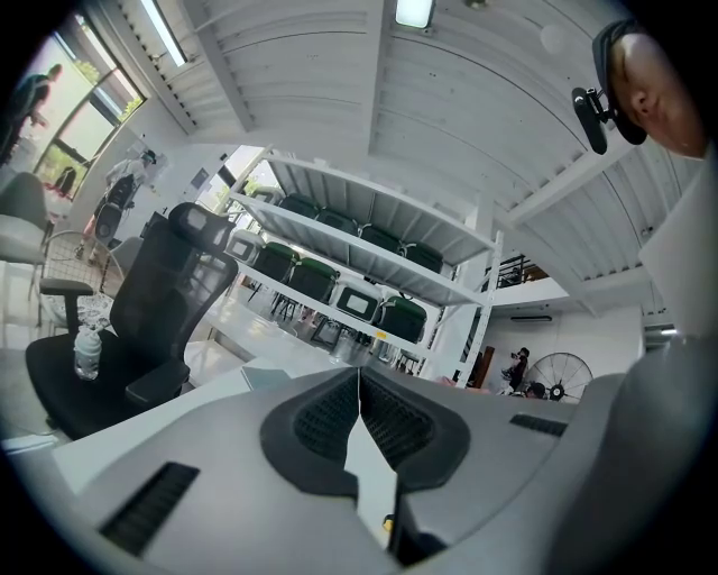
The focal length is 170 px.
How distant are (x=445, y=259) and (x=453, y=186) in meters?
0.997

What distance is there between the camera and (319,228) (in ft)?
3.283

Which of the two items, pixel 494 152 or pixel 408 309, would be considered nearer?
pixel 408 309

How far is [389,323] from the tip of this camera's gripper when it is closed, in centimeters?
99.2

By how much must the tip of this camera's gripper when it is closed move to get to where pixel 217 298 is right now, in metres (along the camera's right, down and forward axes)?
(-0.623, 0.000, 0.492)

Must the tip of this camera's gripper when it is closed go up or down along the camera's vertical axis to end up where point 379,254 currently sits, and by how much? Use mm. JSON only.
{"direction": "up", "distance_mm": 241}

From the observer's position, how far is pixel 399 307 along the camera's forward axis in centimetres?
108.2

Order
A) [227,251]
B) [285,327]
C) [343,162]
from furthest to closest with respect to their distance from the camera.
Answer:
[285,327], [343,162], [227,251]

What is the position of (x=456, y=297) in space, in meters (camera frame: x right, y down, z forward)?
(0.704, 0.083, 1.165)

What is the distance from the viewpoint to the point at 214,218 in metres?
0.624

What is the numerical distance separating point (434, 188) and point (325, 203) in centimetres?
131.1

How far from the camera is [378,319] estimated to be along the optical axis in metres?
1.104

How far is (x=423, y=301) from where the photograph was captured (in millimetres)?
1632

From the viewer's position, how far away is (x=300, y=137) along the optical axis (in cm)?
184.9

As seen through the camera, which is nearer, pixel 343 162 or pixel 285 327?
pixel 343 162

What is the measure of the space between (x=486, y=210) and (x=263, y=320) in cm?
279.3

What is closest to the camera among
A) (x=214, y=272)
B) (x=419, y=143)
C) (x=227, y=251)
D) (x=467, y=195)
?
(x=214, y=272)

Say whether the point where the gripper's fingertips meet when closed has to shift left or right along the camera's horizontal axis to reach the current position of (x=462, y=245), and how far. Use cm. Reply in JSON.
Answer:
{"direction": "right", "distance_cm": 84.3}

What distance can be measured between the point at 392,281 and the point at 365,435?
1.264 m

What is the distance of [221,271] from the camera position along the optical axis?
0.616 m

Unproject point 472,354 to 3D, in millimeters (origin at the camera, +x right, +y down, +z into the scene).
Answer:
(704, 432, 919)

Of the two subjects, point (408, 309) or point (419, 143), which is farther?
point (419, 143)

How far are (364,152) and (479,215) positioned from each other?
158.9 centimetres

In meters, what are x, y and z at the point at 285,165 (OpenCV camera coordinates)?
(-0.627, -1.002, 1.179)

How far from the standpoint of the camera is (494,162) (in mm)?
1323

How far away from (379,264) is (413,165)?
1553 millimetres

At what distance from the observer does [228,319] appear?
1067mm
